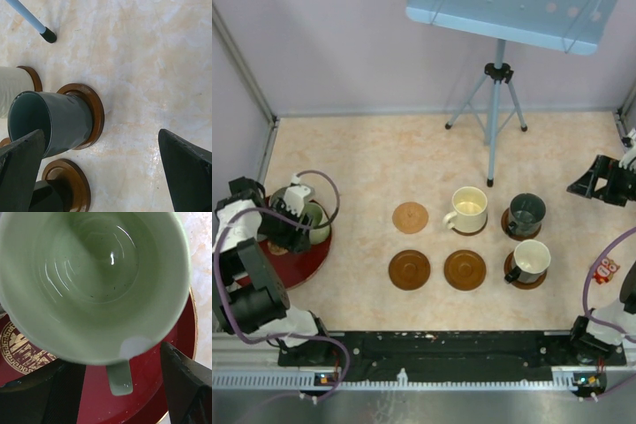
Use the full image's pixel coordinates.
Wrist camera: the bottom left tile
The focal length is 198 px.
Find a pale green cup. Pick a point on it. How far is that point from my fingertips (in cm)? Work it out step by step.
Where the fingertips would meet: pixel (123, 347), depth ≈ 14.9 cm
Pale green cup: pixel (91, 280), depth ≈ 12.4 cm
Ahead = object depth - fingertip depth = 12.4 - 14.9 = -2.5 cm
Right of the fingertips ≈ -2.0 cm
Down from the fingertips ≈ -4.5 cm
Straight-line distance = √(ahead² + right² + down²) = √((-2.5)² + (-2.0)² + (-4.5)²) = 5.5 cm
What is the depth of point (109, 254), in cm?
12.4
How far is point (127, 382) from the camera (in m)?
0.116
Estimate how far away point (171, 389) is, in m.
0.115
